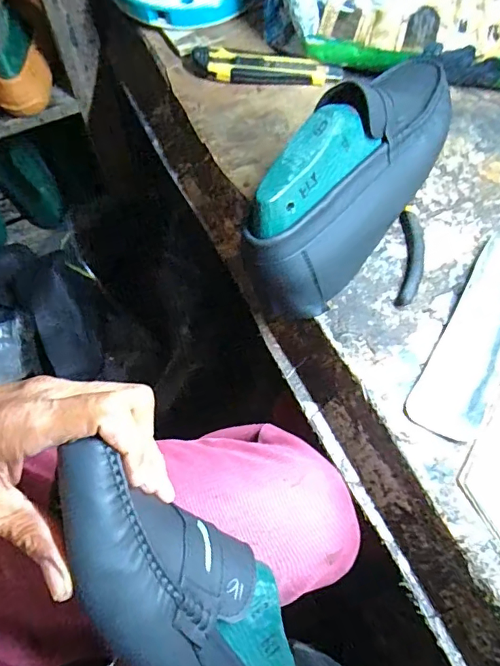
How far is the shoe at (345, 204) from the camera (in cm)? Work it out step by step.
Opposite edges: (439, 64), (261, 301)
Physical size across the view: about 25.0 cm
Size in pixels = sqrt((439 - 261)^2 + (301 - 64)^2) = 296 px
Focal length: about 490 px
Depth = focal length * physical size / size in pixels = 490 * 25.0 / 296 = 41.4 cm
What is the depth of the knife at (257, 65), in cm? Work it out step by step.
Opposite edges: (189, 60), (341, 81)
Physical size across the view: about 16.2 cm
Size in pixels = sqrt((341 - 189)^2 + (81 - 60)^2) = 153 px
Depth = focal length * physical size / size in pixels = 490 * 16.2 / 153 = 51.9 cm
